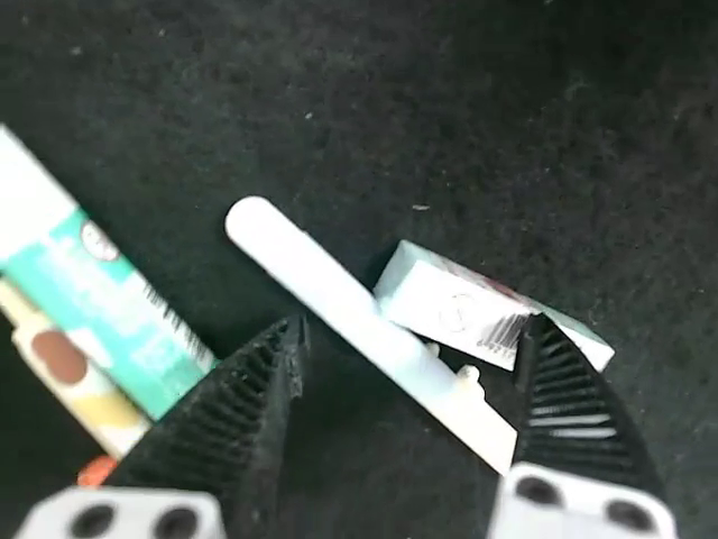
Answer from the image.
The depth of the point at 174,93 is 0.111 metres.
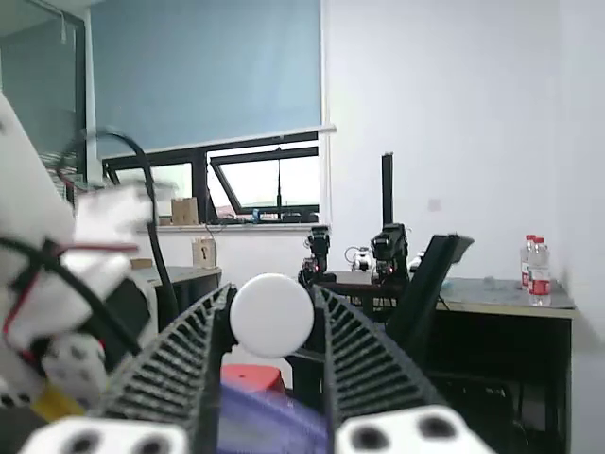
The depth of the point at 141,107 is 2.495 metres.
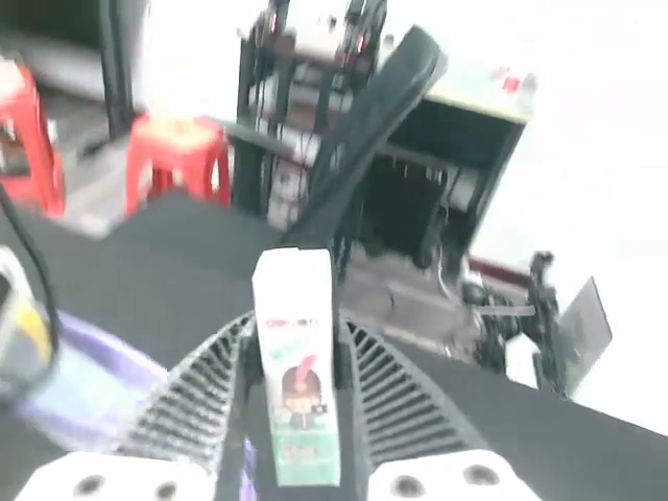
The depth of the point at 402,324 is 1.741 metres.
